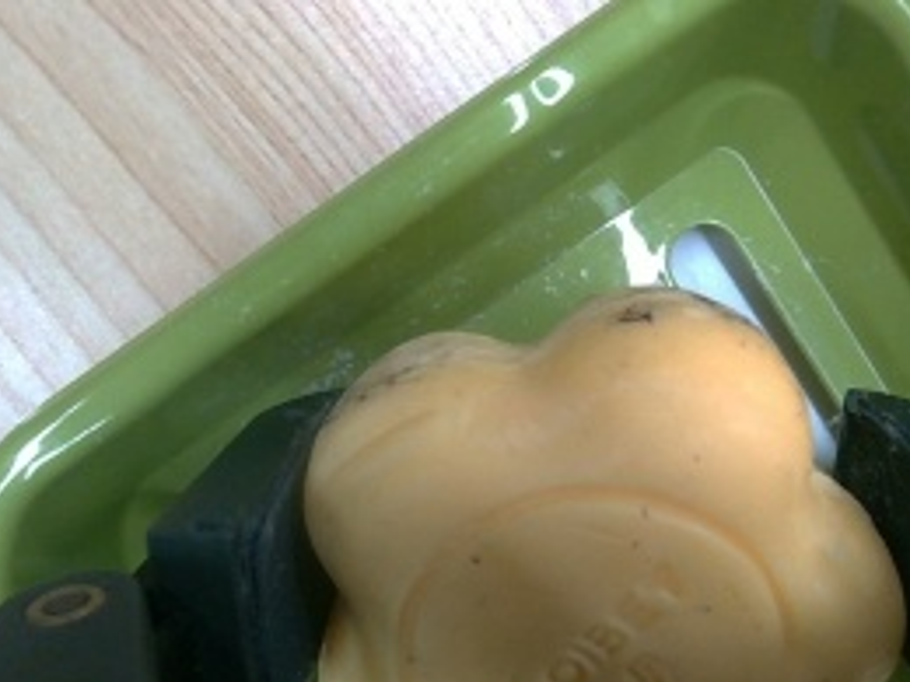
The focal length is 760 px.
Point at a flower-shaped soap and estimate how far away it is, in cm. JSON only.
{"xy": [617, 617], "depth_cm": 6.2}
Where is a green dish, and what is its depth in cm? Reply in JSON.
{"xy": [771, 124], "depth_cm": 10.1}
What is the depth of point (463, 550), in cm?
6.1
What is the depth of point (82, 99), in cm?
11.2
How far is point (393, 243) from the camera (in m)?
0.08
